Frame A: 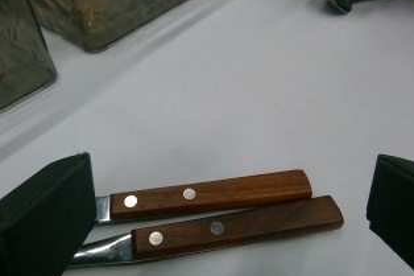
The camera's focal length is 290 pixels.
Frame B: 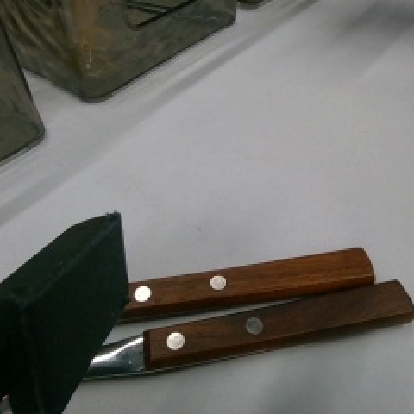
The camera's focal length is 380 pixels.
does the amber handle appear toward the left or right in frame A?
right

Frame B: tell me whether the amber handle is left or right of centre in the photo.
right

